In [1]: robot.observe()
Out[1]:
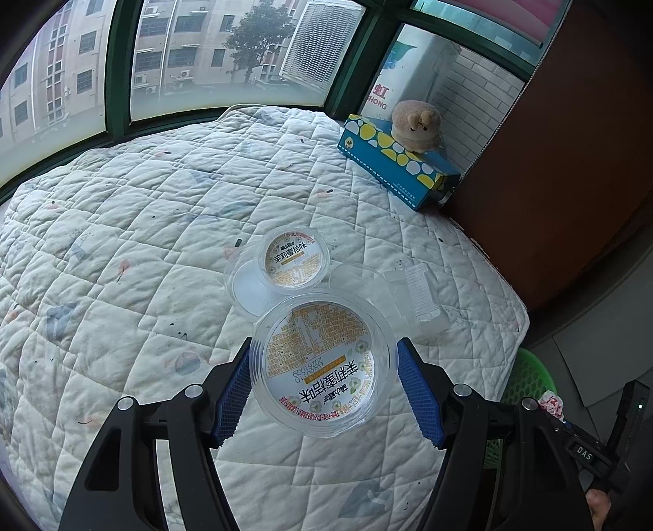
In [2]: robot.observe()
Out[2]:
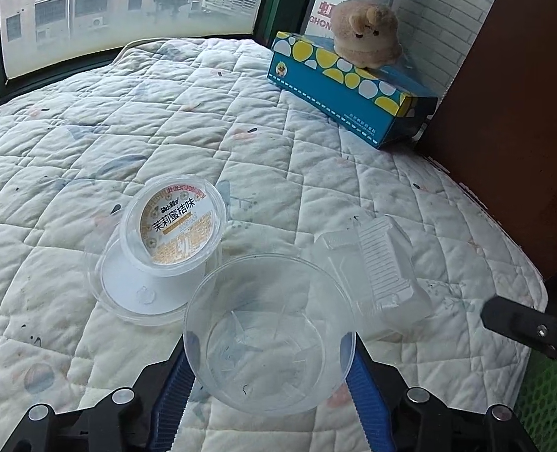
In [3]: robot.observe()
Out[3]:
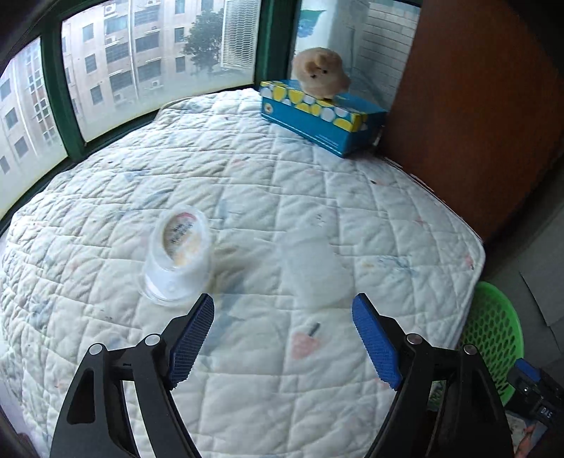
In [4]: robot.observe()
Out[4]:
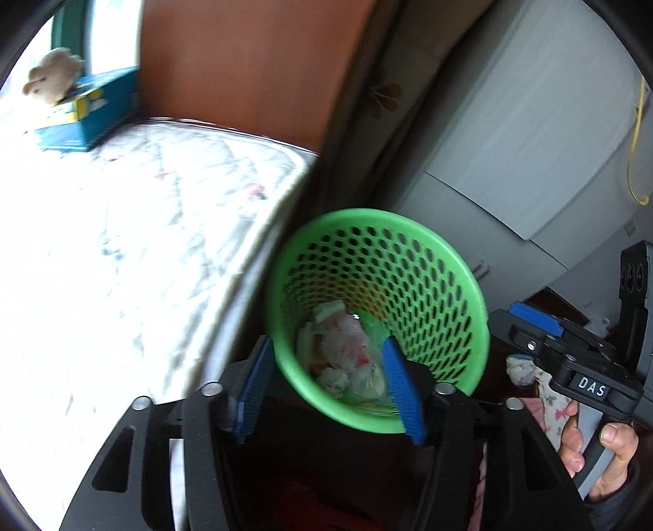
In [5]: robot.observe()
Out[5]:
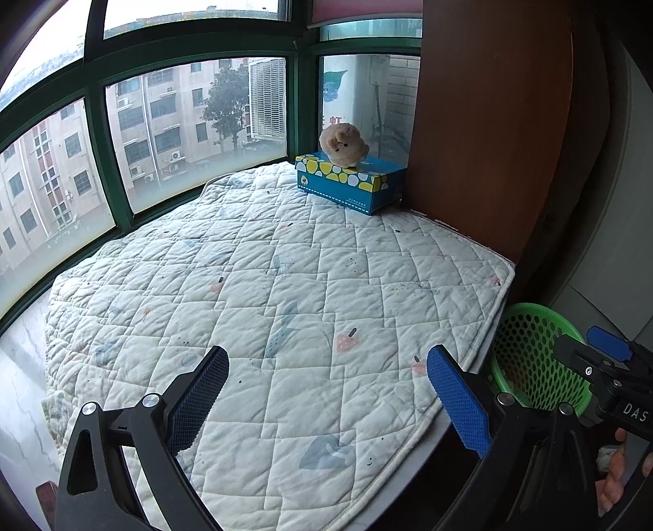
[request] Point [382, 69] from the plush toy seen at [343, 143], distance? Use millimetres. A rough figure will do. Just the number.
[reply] 791
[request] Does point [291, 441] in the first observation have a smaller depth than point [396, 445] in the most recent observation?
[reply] Yes.
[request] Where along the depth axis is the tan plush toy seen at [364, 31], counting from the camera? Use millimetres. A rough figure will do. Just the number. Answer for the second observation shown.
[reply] 288
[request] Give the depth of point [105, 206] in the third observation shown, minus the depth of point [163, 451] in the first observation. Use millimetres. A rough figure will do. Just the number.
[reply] 126
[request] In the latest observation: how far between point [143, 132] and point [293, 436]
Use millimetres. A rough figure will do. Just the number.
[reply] 725
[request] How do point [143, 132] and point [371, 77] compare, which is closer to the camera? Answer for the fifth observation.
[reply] point [143, 132]
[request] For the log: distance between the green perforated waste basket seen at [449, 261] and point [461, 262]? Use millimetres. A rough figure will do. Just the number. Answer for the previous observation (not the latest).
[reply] 18
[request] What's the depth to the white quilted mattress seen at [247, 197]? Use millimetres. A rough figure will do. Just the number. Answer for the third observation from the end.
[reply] 280
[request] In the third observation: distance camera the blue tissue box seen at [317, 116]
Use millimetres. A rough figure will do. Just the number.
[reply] 327
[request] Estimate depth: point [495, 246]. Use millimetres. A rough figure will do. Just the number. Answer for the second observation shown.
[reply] 321
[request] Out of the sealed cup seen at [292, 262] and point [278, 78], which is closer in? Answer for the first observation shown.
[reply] sealed cup seen at [292, 262]
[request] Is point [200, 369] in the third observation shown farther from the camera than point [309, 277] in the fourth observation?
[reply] No.
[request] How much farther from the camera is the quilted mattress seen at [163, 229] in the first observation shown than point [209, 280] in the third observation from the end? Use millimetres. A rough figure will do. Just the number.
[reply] 38
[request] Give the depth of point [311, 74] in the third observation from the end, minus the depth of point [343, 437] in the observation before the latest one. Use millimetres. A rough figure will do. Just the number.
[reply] -384
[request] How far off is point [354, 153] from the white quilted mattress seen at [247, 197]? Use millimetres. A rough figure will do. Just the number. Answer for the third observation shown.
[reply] 235
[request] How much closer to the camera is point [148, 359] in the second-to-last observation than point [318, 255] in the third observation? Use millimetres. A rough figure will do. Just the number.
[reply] 108
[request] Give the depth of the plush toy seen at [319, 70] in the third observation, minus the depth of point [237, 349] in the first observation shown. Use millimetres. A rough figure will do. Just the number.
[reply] 44
